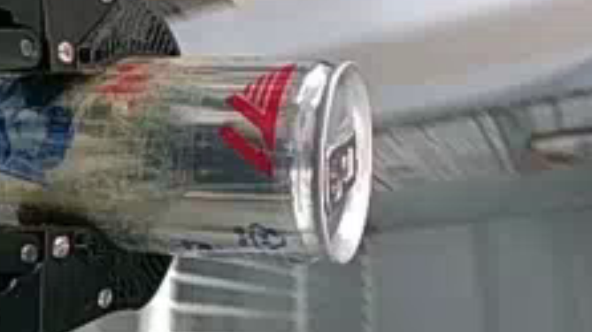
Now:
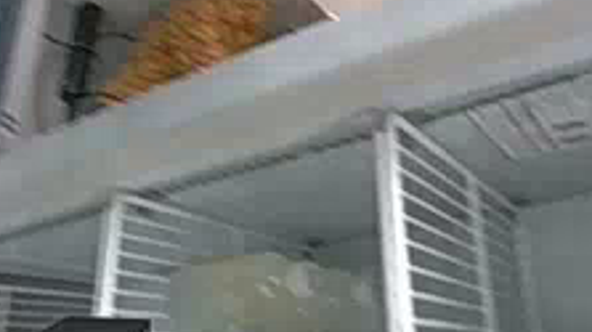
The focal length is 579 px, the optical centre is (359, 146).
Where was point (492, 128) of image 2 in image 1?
hidden
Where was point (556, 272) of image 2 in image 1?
[400, 305]
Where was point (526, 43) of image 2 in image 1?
hidden
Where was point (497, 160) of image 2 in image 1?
hidden
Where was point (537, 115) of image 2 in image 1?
hidden
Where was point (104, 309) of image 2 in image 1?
out of view
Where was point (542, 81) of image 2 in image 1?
hidden
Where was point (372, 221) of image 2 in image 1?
hidden
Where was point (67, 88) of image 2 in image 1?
out of view
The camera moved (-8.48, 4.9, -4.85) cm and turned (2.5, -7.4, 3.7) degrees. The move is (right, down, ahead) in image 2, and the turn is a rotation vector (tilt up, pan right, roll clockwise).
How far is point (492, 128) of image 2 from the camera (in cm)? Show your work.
Same point in image 1: hidden, so can't triangulate
Depth by eye: about 45.8 cm
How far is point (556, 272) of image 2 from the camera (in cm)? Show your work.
Same point in image 1: (400, 305)
Lens distortion: small
Corrected for the turn = (400, 305) rotated by (-2.5, 7.4, -3.7) degrees = (489, 330)
Parallax in x = 489 - 556 = -67 px
Pixels from centre = 489 - 359 = 130 px
Depth = (focal length * move right - pixels from centre * move ahead) / parallax = (579 * (-8.48) - 130 * (-4.85)) / (-67) = (-4909.92 - (-630.5)) / (-67) = -4279.42 / (-67) = 63.9 cm
